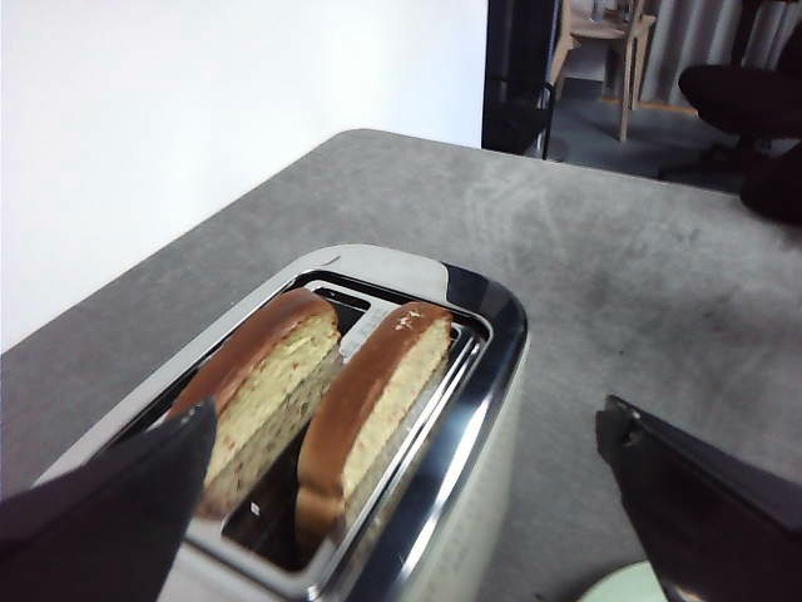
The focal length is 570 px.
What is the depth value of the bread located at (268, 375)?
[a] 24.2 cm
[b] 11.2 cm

a

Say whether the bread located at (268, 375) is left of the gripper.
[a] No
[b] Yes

b

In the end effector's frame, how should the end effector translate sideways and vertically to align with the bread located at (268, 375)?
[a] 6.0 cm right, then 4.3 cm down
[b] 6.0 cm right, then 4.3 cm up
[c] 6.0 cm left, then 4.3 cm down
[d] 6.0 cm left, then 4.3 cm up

c

